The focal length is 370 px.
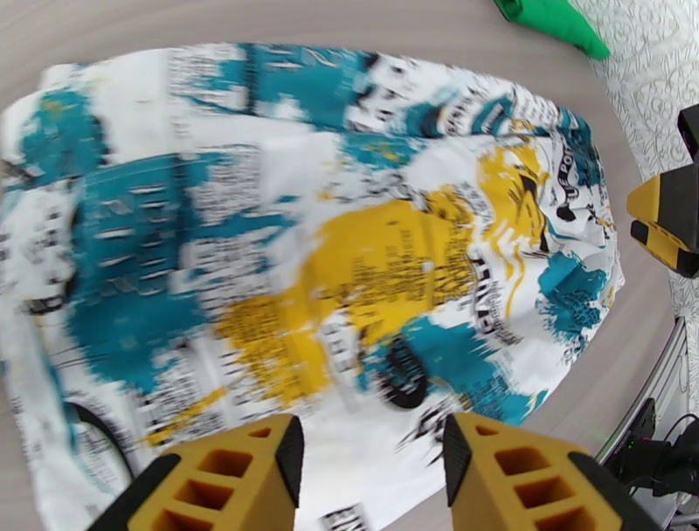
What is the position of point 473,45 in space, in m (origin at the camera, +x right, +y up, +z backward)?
(0.116, 0.219, -0.313)

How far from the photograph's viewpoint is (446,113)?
0.219 m

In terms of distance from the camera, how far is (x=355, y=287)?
188 millimetres

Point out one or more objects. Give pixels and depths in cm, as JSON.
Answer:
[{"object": "cloth", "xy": [349, 263], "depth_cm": 18.6}]

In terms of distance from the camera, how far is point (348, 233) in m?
0.187

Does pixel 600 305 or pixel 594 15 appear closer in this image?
pixel 600 305

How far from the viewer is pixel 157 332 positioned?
0.159 meters

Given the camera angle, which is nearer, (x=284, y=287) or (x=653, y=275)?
(x=284, y=287)

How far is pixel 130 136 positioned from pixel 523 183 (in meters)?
0.253

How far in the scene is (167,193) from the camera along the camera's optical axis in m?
0.163

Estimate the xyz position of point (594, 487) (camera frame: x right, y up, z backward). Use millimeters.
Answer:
(44, -42, -46)

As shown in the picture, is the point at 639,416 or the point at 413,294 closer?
the point at 413,294

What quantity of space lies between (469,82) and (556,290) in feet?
0.519

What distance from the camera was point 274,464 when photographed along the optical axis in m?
0.066

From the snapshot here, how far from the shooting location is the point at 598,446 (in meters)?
0.297

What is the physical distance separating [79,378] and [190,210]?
4.38 inches

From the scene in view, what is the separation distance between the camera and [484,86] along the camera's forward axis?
216 millimetres

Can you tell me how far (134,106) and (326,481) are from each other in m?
0.213
